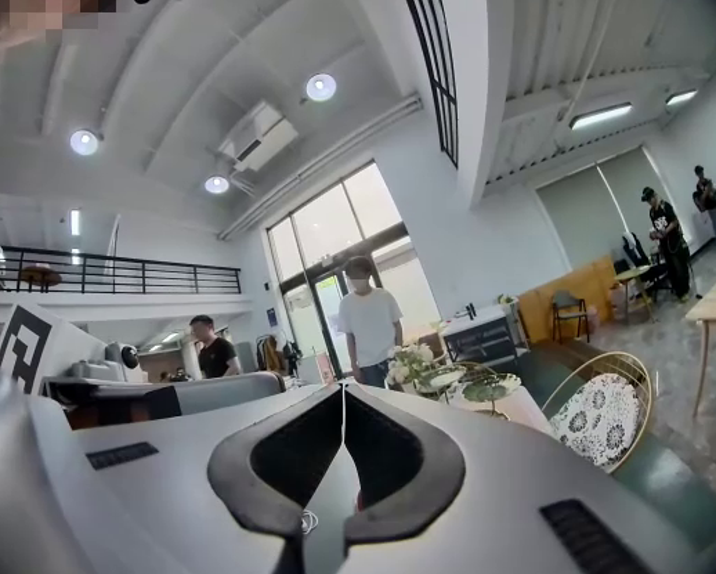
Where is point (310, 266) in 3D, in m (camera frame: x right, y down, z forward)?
(-1.132, -0.491, 4.855)

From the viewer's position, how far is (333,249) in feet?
15.195

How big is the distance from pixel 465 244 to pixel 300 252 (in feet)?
11.933

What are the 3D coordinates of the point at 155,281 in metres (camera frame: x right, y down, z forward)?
(-4.181, -0.085, 3.253)

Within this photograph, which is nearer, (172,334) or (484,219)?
(484,219)

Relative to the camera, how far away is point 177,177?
3.625 metres

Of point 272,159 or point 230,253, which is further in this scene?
point 230,253

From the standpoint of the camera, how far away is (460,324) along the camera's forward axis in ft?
7.666

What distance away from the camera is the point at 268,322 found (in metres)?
4.858

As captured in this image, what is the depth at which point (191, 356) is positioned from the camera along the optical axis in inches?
218.34

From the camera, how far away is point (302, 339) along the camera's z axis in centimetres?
487.8

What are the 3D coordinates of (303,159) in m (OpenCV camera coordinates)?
(-1.249, -2.961, 4.293)

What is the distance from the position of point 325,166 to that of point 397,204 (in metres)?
1.920

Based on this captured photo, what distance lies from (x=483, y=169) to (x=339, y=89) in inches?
132.45

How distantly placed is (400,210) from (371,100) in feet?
8.817

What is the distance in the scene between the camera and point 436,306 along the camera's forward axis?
11.703 ft

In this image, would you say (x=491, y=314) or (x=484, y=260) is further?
(x=484, y=260)

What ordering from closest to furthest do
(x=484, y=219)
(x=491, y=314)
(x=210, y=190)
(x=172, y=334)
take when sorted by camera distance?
(x=491, y=314) < (x=484, y=219) < (x=210, y=190) < (x=172, y=334)

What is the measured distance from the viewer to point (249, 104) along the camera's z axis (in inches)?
115.00

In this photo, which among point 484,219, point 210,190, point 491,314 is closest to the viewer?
point 491,314

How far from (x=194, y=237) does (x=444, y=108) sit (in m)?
5.918

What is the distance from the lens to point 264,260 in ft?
16.486

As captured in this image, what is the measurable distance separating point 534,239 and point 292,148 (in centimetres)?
542.0
